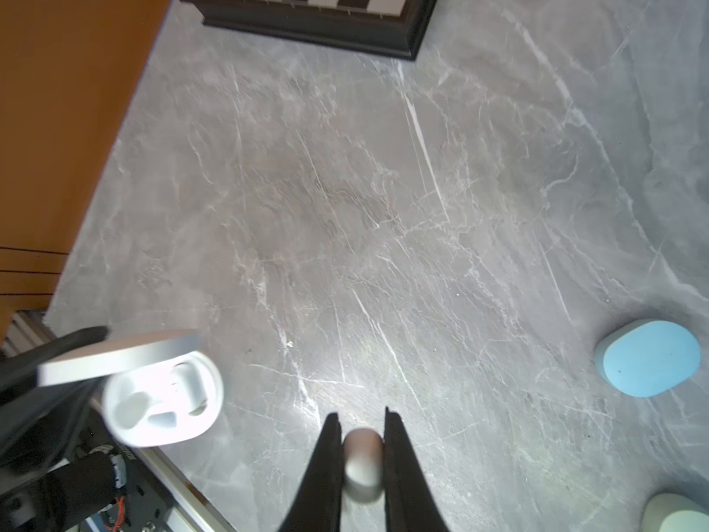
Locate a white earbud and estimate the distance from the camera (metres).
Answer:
[363, 460], 0.082 metres

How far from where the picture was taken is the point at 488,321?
0.860ft

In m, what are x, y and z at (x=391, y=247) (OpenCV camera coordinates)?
(0.038, -0.018, 0.298)

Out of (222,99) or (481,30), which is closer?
(481,30)

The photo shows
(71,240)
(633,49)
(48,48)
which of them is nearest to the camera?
(633,49)

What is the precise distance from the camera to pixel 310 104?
1.129ft

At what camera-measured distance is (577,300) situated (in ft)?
0.790

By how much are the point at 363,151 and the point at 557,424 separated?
0.958 ft

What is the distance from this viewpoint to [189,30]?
1.385 feet

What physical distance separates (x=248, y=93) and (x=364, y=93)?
0.158 metres

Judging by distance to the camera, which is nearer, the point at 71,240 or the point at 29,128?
the point at 29,128

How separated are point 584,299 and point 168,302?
458mm

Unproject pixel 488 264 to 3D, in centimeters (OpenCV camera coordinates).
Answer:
(12.2, -0.1, 26.6)

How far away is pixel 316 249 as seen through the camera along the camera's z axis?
32.7 cm

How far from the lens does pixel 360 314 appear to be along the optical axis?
30.4 cm

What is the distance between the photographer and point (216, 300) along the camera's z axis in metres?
0.369

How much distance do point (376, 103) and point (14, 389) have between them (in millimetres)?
324

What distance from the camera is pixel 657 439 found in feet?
0.713
